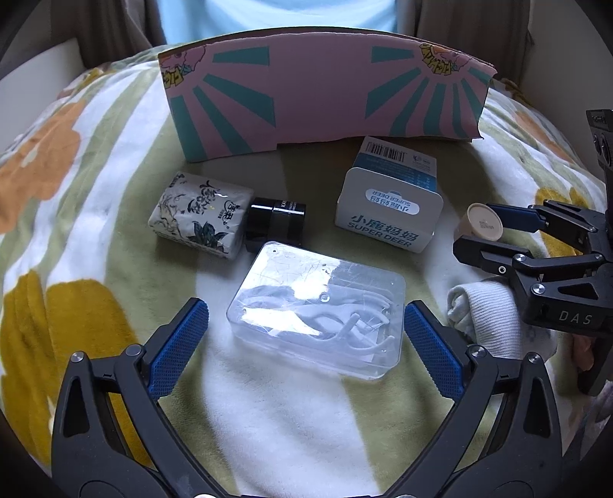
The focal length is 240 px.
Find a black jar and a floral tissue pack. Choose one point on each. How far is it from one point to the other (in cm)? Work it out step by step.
Black jar: at (276, 222), depth: about 13.2 cm
Floral tissue pack: at (199, 215), depth: about 13.2 cm
Offset in the image plane: about 4.8 cm
Depth offset = 13.2 - 13.2 = 0.0 cm
Total distance = sqrt(offset in the image plane^2 + depth offset^2) = sqrt(4.8^2 + 0.0^2) = 4.8 cm
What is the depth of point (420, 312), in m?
0.10
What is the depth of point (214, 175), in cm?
17.8
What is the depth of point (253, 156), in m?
0.19
